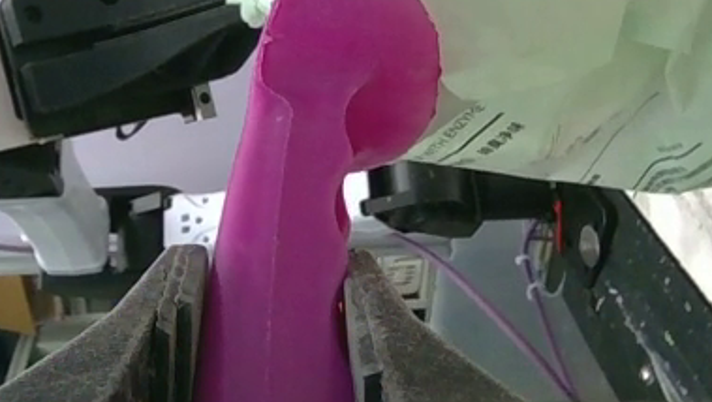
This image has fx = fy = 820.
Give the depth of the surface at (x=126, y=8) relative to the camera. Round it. 34 cm
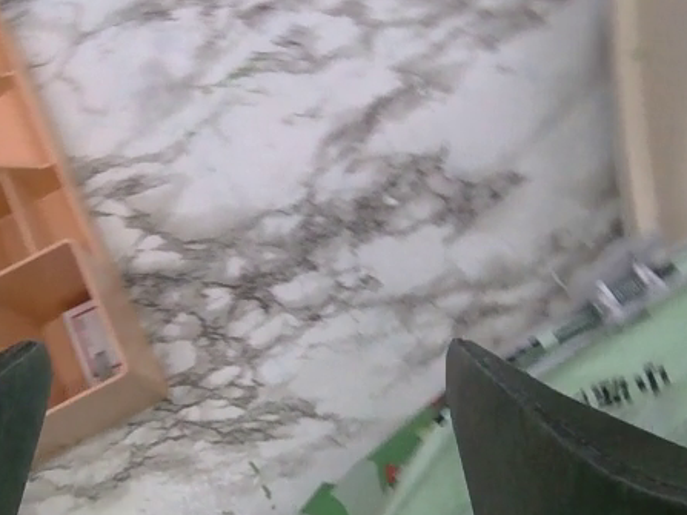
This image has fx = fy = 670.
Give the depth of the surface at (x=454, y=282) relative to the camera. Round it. 43 cm
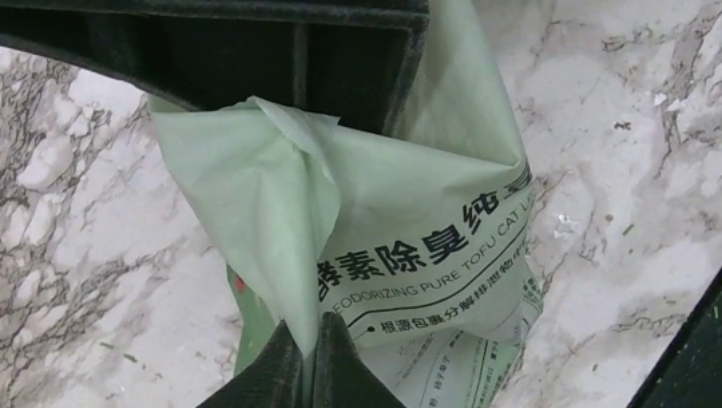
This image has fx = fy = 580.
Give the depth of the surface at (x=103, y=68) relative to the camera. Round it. 12 cm
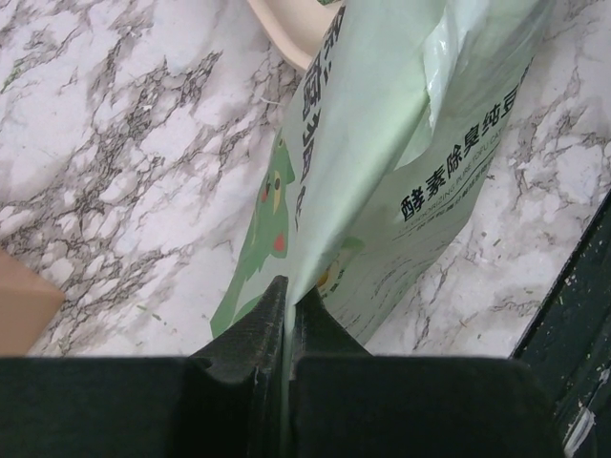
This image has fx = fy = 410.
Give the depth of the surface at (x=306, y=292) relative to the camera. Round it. 12 cm
